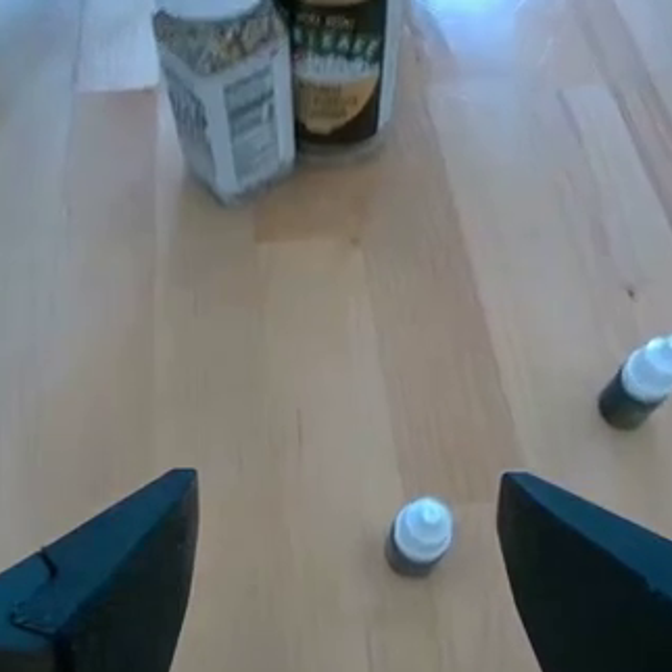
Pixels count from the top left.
sideways and vertical correction to aim the gripper at the white-capped bottle?
[A] right 3 centimetres / up 6 centimetres
[B] right 3 centimetres / down 6 centimetres
[C] left 3 centimetres / down 6 centimetres
[D] left 3 centimetres / up 6 centimetres
[B]
The white-capped bottle: still ahead of the fingertips after they advance 20 centimetres in the direction they face?
[A] Yes
[B] No
[B]
